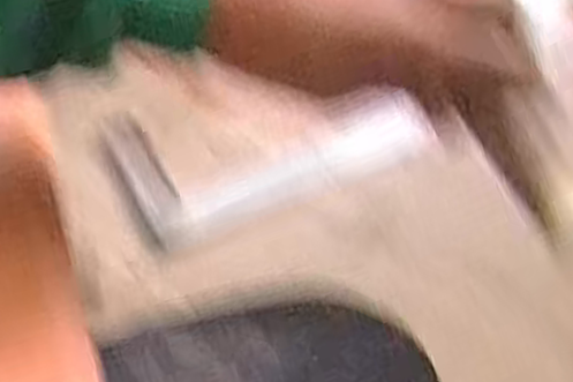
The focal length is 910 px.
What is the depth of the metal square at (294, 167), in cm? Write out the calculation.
Edge pixels: (129, 211), (409, 96)
Physical size: about 20.5 cm
Size in the image = sqrt((409 - 129)^2 + (211 - 96)^2) = 303 px
Distance = focal length * physical size / size in the image = 910 * 20.5 / 303 = 61.6 cm
